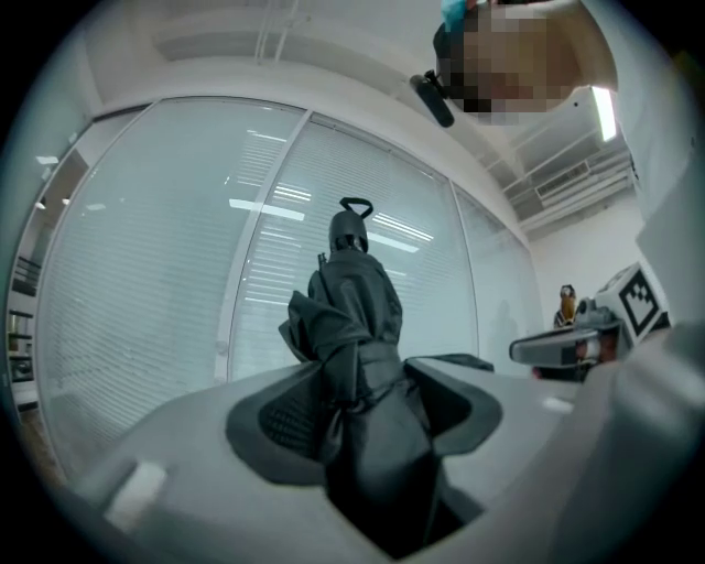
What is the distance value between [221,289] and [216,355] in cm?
16.8

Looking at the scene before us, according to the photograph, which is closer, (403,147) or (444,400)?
(444,400)

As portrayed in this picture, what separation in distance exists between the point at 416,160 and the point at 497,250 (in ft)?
3.698

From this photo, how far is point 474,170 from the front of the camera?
1687 mm

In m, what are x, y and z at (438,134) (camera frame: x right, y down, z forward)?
(1.054, -1.841, 1.556)

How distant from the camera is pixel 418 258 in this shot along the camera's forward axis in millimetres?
769

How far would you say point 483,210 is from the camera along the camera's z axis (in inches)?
55.96

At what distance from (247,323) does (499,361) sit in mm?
1528

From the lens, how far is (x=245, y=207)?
0.438 metres

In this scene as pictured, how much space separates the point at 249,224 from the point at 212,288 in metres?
0.213

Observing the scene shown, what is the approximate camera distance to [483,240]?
3.944 feet

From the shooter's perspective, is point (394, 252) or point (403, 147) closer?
point (394, 252)

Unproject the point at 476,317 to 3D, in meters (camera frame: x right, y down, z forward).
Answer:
(0.749, 0.228, 0.883)

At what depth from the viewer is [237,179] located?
452 millimetres

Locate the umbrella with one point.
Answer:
[354,308]

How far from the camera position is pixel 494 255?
4.084ft

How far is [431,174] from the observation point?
3.679ft

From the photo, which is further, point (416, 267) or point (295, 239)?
point (416, 267)
